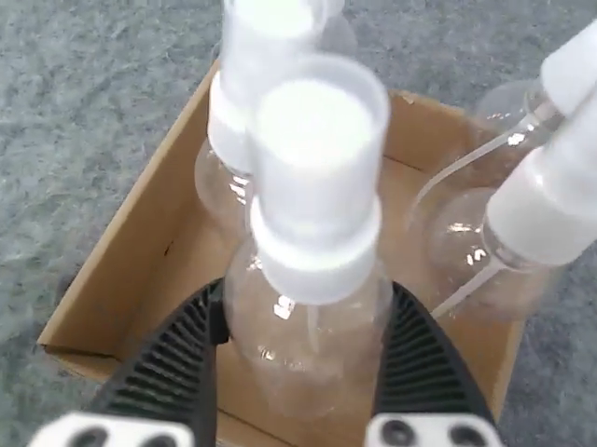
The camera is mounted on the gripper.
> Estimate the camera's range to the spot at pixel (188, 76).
255 millimeters
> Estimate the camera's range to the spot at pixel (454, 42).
277 millimeters
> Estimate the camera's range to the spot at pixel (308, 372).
122 millimeters
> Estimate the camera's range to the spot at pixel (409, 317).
118 millimeters
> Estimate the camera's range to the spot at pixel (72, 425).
77 millimeters
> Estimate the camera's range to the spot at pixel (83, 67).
255 millimeters
